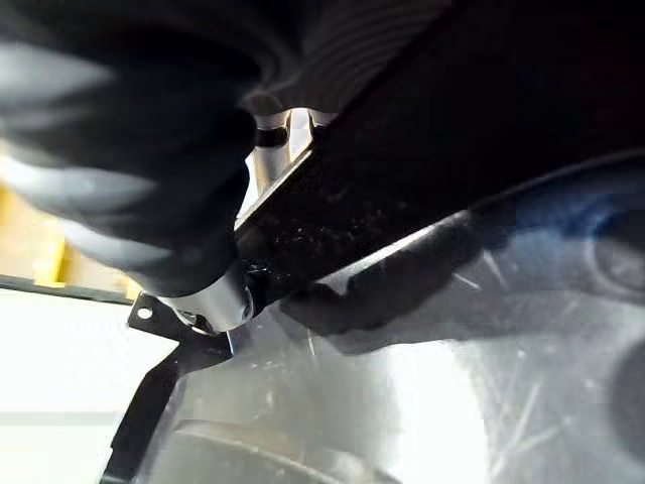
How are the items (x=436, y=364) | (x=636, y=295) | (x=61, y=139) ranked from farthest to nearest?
(x=436, y=364)
(x=636, y=295)
(x=61, y=139)

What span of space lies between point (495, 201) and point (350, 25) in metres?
0.082

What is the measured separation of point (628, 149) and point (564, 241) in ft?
0.097

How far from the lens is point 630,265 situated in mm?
87

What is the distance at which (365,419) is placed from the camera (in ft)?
0.437

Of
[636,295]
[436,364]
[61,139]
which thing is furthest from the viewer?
[436,364]

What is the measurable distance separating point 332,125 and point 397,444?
0.119 m

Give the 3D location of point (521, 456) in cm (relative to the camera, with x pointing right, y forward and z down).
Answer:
(6.5, 9.7, 6.1)

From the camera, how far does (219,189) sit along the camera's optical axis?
8.9 centimetres

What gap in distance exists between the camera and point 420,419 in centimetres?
12.0

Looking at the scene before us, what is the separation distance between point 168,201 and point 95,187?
1.6 centimetres

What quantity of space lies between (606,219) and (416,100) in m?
0.066

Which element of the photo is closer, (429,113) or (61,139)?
(61,139)

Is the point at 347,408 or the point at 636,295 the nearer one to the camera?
the point at 636,295

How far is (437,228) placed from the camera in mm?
130

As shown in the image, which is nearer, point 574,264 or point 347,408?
point 574,264

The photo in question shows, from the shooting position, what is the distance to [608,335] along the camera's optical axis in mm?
87

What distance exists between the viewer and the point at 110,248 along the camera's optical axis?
9.0 centimetres

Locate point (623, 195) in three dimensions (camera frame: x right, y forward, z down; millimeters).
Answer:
(90, 90, -18)

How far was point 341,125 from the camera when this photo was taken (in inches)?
3.64

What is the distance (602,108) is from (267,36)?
0.086 meters

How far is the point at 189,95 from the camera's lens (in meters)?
0.063

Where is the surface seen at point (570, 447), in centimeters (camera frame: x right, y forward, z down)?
(7.3, 8.8, 5.3)
